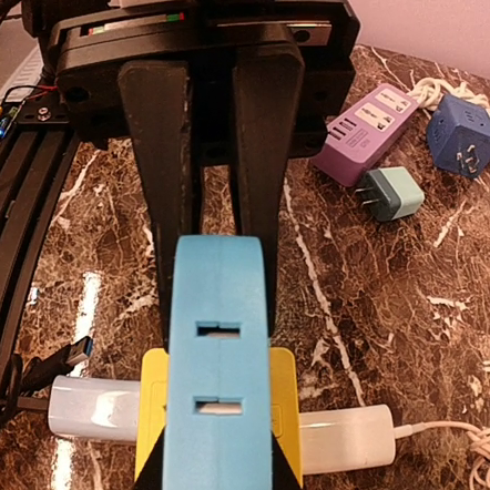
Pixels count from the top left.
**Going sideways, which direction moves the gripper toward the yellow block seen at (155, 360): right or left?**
Left.

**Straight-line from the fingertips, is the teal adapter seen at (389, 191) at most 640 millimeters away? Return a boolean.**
True

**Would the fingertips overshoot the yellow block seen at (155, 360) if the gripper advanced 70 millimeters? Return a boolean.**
True

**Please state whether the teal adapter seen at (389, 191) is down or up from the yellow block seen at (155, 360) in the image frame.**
Up.

